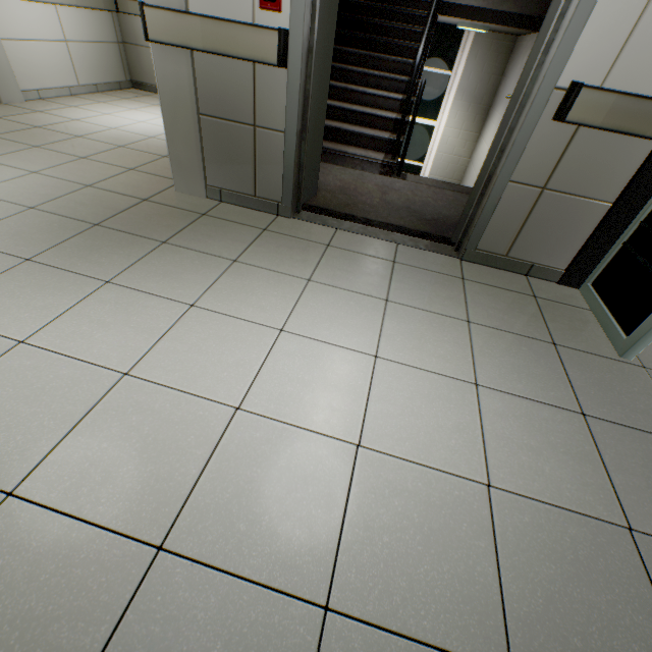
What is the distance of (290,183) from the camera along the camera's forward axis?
2.50m

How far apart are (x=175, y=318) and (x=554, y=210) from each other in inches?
97.1

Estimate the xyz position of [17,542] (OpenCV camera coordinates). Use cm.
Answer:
(-86, 60, 91)

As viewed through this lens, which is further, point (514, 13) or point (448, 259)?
point (514, 13)

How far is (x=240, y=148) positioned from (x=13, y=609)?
2.61 metres

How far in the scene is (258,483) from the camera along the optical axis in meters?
1.11

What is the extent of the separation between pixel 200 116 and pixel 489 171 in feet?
6.87

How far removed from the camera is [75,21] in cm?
453

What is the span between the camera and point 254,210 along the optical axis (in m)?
2.71

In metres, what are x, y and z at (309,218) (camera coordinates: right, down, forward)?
(-0.14, -0.90, 2.73)

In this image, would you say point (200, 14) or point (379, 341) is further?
point (200, 14)

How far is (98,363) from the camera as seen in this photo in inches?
54.5

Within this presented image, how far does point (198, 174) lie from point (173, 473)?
2351 millimetres

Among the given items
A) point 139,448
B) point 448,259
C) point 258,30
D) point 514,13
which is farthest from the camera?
point 514,13

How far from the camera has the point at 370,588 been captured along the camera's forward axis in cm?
94

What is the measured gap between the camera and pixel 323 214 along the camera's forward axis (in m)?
2.83

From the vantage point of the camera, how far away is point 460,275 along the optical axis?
236 centimetres

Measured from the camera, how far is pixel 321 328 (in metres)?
1.74

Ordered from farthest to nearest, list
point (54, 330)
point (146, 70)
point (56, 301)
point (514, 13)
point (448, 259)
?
point (146, 70) → point (514, 13) → point (448, 259) → point (56, 301) → point (54, 330)

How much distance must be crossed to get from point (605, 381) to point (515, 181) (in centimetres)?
133

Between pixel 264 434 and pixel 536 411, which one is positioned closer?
pixel 264 434

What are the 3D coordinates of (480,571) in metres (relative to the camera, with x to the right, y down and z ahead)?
(0.48, 0.76, 1.01)

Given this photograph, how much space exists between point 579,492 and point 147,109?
6.26 meters
